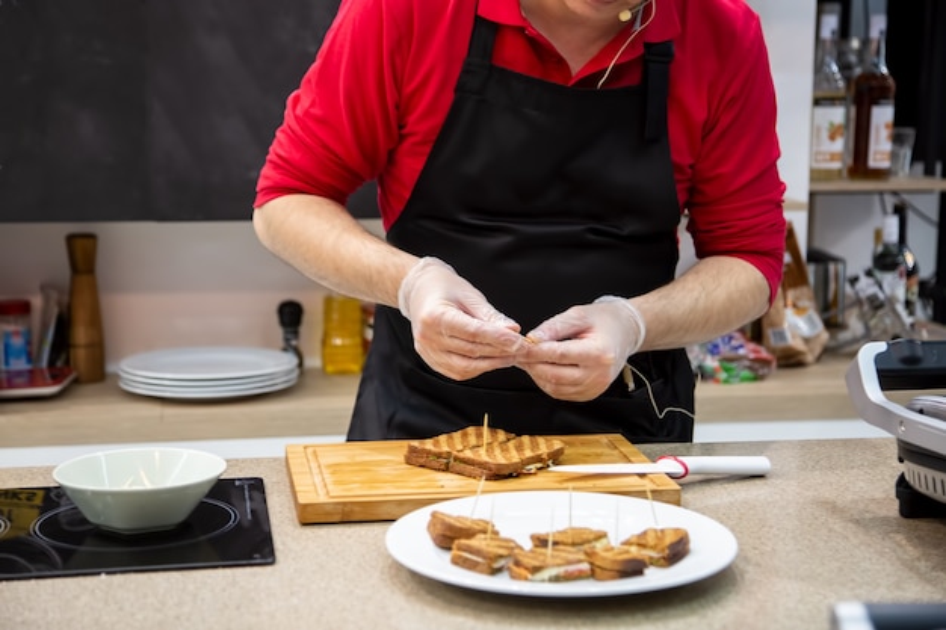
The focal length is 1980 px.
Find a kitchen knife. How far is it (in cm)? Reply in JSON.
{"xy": [679, 466], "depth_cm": 209.9}
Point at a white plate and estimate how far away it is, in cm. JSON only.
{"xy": [564, 515], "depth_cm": 194.9}
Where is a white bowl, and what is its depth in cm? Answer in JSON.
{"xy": [139, 487], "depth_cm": 191.7}
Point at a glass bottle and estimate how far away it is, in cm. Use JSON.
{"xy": [828, 106], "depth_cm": 350.1}
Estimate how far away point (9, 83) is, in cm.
314.6
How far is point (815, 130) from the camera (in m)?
3.52
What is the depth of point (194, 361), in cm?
332.9
